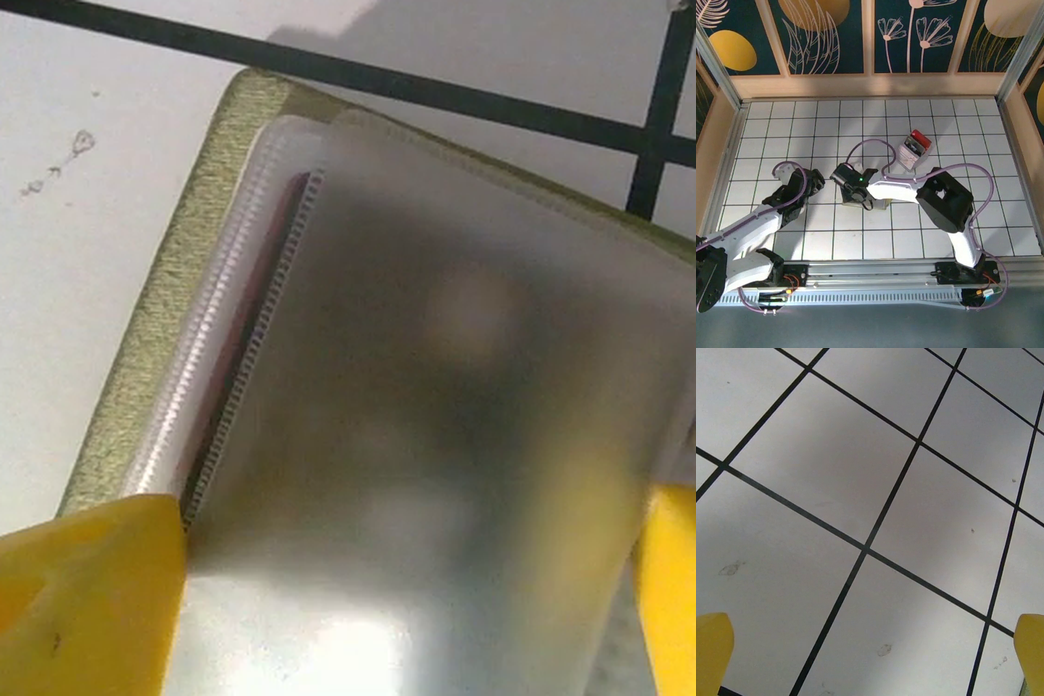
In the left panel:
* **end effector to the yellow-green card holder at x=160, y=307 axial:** 2.3 cm
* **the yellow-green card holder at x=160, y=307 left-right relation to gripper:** left
